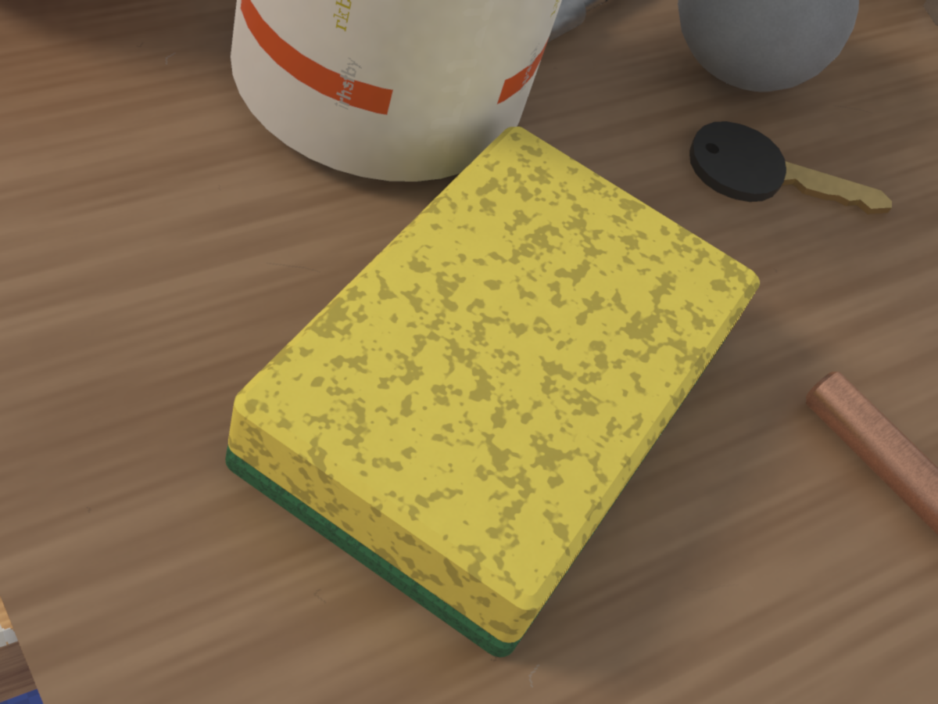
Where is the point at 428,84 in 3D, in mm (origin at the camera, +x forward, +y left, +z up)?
(300, 9, 61)

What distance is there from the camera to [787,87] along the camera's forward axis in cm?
37.2

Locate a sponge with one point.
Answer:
[489, 384]

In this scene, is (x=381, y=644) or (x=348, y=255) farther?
(x=348, y=255)

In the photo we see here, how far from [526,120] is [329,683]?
0.170 m

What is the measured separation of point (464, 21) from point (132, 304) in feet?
0.314

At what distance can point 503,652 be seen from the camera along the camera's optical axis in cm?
26.0

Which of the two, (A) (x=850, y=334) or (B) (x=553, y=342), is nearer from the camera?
(B) (x=553, y=342)

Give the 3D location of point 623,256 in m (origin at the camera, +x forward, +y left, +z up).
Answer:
(0.301, -0.035, 0.022)

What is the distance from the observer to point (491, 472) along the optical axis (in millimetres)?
259

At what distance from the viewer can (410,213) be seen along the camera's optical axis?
0.328 metres

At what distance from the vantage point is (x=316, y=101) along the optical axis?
1.013 feet

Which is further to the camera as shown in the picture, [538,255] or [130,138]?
[130,138]

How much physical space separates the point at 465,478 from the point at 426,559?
0.017m

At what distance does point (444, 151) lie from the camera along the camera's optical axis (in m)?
0.321

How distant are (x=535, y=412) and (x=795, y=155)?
0.148 metres

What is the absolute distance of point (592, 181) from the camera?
31.4 centimetres

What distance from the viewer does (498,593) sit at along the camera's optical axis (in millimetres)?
245
